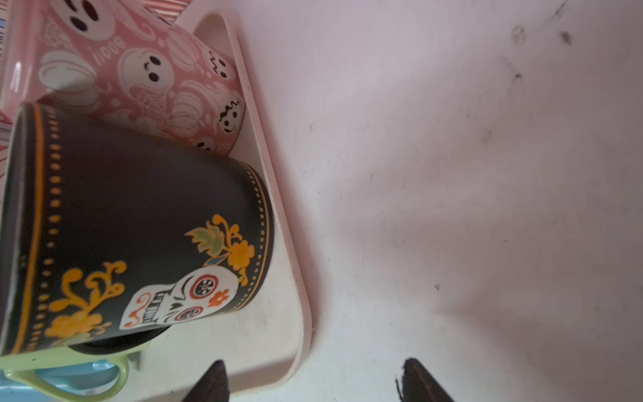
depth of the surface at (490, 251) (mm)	108
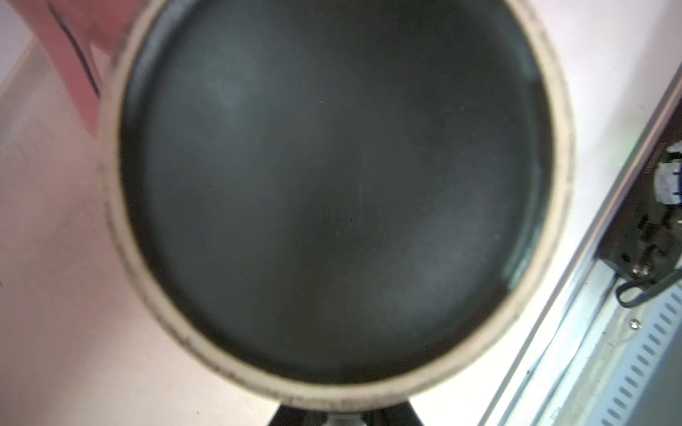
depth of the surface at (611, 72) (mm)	217
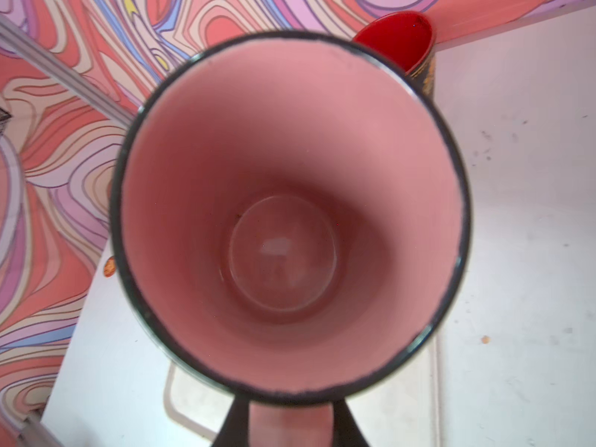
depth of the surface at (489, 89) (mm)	344
